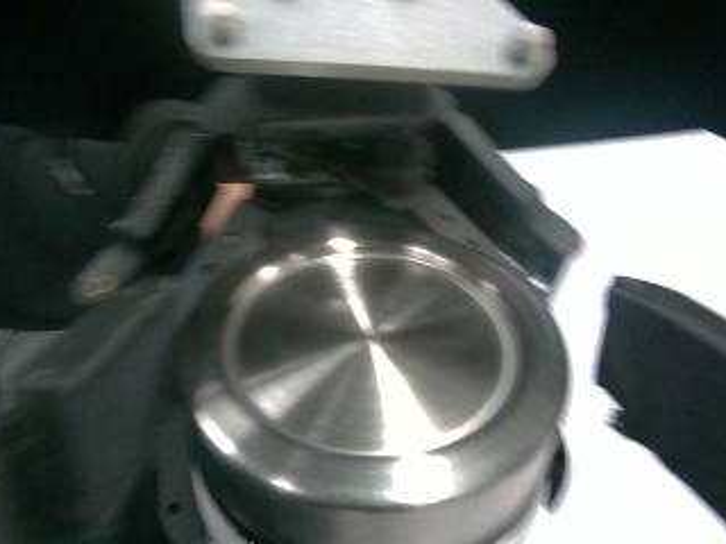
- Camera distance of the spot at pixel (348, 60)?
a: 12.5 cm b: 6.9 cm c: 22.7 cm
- b: 6.9 cm
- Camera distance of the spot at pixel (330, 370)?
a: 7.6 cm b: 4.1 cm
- a: 7.6 cm
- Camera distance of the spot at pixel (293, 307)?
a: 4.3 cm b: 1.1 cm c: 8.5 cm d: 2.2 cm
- c: 8.5 cm
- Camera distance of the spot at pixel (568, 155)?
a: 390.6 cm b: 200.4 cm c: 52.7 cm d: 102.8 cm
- c: 52.7 cm
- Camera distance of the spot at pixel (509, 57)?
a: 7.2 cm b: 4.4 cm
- a: 7.2 cm
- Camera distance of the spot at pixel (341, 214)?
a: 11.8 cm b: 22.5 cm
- a: 11.8 cm
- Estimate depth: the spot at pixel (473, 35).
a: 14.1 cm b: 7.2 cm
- b: 7.2 cm
